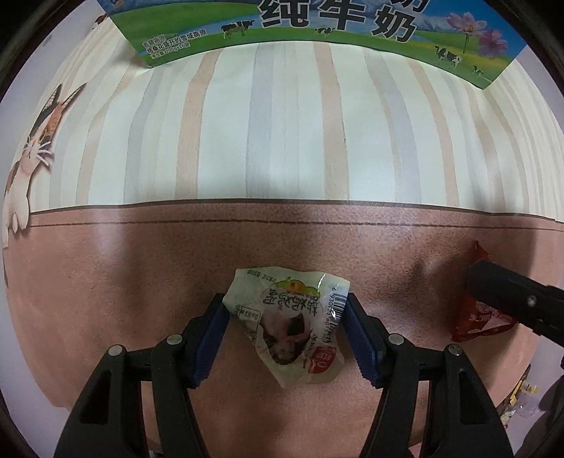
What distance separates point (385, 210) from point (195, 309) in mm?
121

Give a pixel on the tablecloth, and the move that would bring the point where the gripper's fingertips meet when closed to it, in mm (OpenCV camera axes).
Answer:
(282, 141), offset (-1, -90, -21)

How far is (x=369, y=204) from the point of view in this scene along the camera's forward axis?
10.9cm

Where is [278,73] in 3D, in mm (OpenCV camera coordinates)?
(-4, -107, 106)

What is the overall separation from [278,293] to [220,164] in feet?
0.25

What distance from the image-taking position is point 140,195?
0.11m

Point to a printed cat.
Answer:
(32, 148)

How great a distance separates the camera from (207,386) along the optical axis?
0.376 ft

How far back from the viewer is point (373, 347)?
0.07 metres

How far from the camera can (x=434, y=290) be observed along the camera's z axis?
11.2 centimetres

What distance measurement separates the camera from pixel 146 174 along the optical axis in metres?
0.11

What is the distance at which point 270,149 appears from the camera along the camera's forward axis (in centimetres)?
10.9

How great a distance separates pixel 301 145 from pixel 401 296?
104 mm

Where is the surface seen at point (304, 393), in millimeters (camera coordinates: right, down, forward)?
(12, 99, 115)

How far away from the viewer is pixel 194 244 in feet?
0.37

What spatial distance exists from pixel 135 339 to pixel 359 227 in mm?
163
